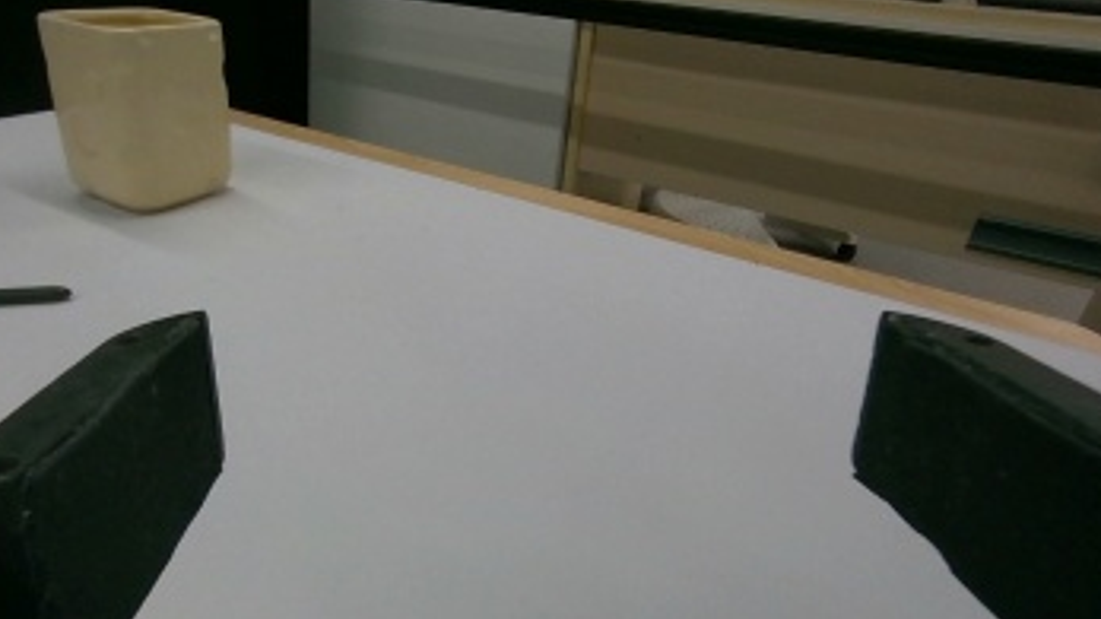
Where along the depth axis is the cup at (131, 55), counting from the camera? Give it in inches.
It's 14.9 in away.
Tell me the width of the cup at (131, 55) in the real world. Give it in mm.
I'd put it at 97 mm.
